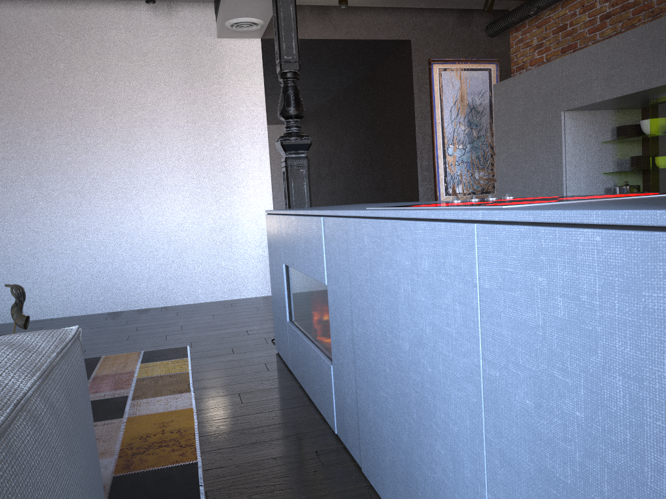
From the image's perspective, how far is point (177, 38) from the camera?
17.0 ft

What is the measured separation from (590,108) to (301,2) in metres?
2.78

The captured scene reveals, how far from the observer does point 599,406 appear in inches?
28.6

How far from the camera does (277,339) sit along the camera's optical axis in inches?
131

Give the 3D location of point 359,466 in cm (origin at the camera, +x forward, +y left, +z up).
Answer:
(189, -9, -70)

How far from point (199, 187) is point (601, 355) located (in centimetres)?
492

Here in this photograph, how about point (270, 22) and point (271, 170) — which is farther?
point (271, 170)

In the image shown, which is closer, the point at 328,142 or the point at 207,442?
the point at 207,442

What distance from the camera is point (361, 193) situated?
772cm

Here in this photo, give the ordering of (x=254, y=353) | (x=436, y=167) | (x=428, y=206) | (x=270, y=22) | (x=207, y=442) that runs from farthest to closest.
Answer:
(x=436, y=167)
(x=270, y=22)
(x=254, y=353)
(x=207, y=442)
(x=428, y=206)

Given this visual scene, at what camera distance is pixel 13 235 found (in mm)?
4948

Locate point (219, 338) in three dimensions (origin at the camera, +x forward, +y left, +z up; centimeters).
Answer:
(386, 76, -57)

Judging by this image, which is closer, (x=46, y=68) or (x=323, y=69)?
(x=46, y=68)

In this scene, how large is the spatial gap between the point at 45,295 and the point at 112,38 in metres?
2.33

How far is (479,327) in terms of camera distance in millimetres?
1010

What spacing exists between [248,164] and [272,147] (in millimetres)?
6039

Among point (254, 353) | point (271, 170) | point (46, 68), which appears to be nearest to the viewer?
point (254, 353)

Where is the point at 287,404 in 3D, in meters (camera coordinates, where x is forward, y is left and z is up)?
(2.52, 0.20, -0.66)

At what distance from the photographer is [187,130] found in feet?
17.2

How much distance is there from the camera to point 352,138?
7.87 metres

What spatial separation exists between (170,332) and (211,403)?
1.70m

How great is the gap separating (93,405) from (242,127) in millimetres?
3326

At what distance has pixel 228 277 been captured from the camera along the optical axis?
5446 mm
